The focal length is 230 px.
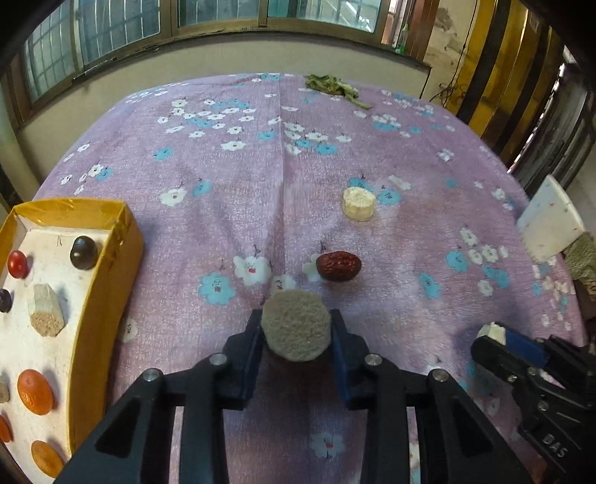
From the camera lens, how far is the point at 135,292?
0.13 m

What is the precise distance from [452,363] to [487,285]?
3.68 inches

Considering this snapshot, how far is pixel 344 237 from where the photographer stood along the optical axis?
16.6 cm

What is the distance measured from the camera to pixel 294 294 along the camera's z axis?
106mm

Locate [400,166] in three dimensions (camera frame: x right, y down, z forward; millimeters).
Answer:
(125, -106, 233)

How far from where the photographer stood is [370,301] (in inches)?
5.58

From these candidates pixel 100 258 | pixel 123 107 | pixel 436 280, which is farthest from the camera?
pixel 123 107

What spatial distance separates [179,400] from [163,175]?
20.7 cm

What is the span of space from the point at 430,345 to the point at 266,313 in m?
0.11

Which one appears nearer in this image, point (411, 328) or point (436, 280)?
point (411, 328)

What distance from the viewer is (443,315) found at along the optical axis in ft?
0.46

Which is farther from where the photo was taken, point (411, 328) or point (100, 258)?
point (411, 328)

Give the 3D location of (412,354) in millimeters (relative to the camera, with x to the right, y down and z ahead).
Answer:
(77, 64, 124)

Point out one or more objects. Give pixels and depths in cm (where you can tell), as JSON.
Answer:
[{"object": "round beige slice", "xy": [296, 326], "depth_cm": 9.8}, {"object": "yellow box", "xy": [104, 268], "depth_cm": 10.0}, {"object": "pale round slice", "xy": [358, 204], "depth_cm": 17.0}, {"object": "pale chunk", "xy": [46, 310]}, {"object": "red date", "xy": [338, 265], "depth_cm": 13.9}]

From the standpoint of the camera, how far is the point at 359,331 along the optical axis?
131 millimetres

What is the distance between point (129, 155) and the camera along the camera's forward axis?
0.21 m

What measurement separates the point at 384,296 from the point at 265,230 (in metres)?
0.09

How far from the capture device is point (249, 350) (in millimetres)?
85
